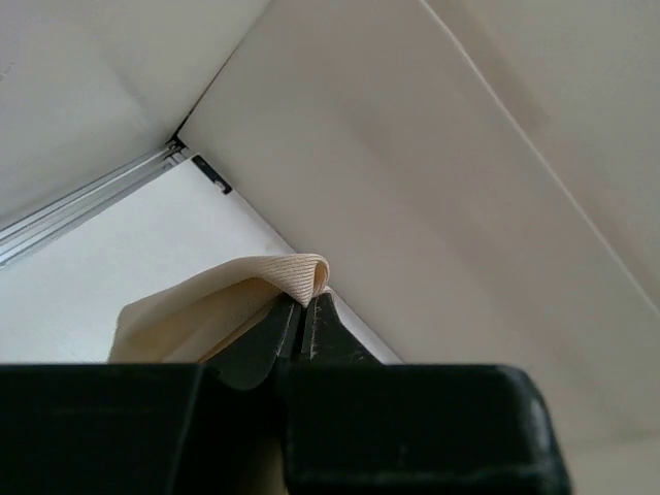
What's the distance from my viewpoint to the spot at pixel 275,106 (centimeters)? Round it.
It's 78 centimeters away.
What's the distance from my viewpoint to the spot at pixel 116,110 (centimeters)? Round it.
It's 58 centimeters away.
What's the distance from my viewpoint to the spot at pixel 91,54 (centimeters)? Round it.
It's 43 centimeters away.
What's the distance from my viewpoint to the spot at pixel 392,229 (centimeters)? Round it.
It's 84 centimeters away.
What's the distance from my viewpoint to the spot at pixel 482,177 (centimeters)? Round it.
It's 71 centimeters away.
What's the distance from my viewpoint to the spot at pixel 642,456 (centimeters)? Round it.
It's 88 centimeters away.
